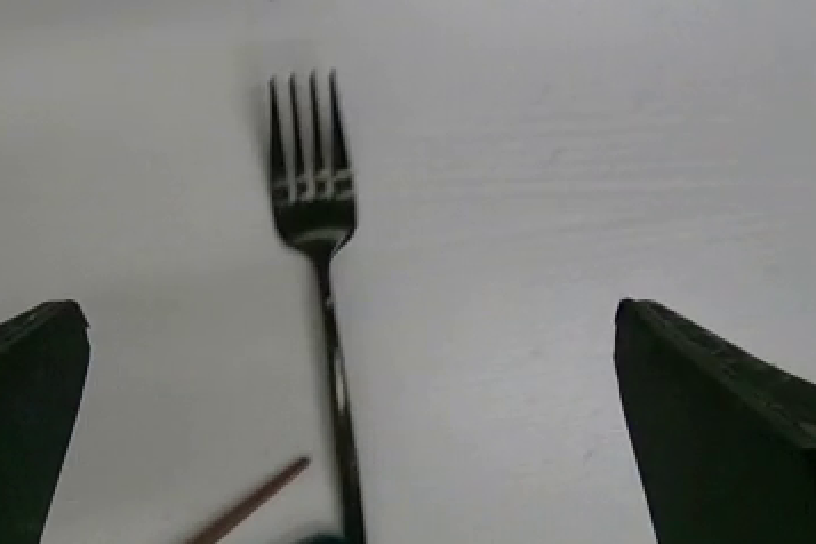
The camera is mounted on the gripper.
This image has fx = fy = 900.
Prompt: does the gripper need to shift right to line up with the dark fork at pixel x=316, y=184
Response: no

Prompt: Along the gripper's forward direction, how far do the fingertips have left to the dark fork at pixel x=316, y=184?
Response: 106 mm more.

